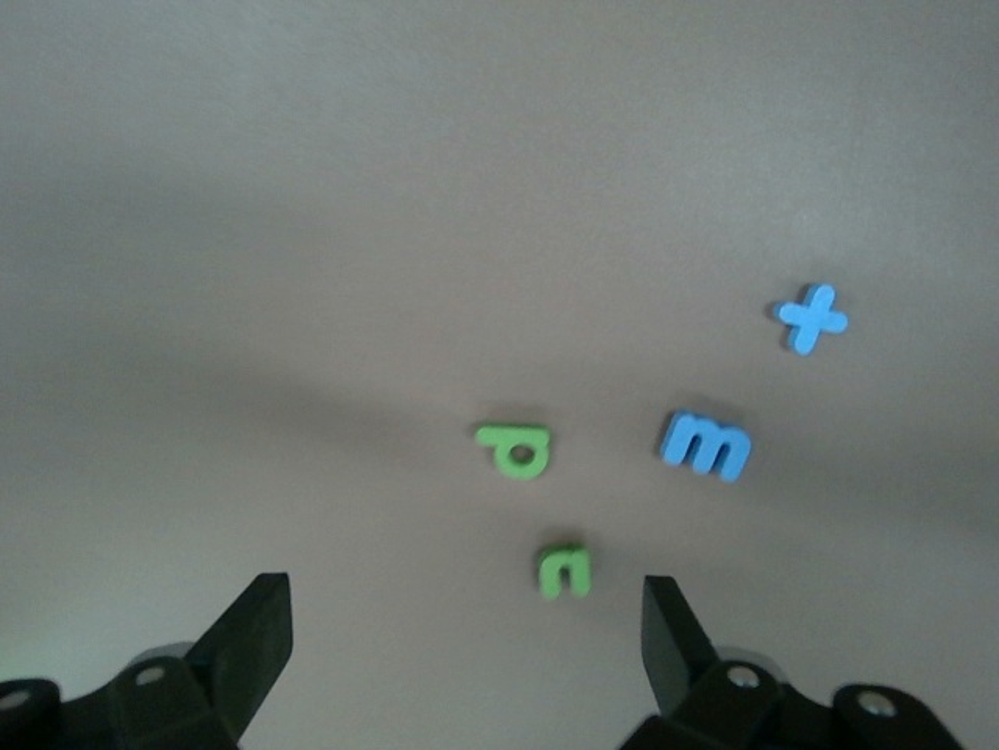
Are you pointing at the small green letter at x=508, y=441 closely enough that the miss is under 1.9 inches?
Answer: yes
how much do we translate the arm in the plane at right angles to the fingers to target the small blue cross-shaped letter at x=809, y=319
A rough figure will do. Spell it out.
Answer: right five inches; up three inches
Estimate how much forward motion is left before the fingertips draw level with the small green letter at x=508, y=441. A rough figure will do. Spell it out.
Answer: four inches
Depth to the small blue cross-shaped letter at x=809, y=319, please. A rough figure will do. Spell it out.
Answer: ten inches
